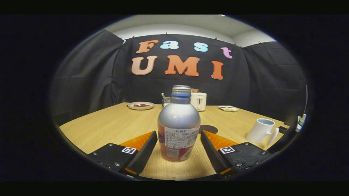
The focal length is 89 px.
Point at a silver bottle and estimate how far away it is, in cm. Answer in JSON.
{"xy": [178, 116], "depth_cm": 11.9}
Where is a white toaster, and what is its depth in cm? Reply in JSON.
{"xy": [198, 100], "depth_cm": 65.6}
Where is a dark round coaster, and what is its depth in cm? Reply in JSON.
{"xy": [209, 128], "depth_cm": 34.8}
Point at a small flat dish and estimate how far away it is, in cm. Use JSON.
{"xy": [228, 108], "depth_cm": 71.7}
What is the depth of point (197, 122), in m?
0.126
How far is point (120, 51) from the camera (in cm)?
85.7
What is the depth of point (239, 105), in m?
0.925
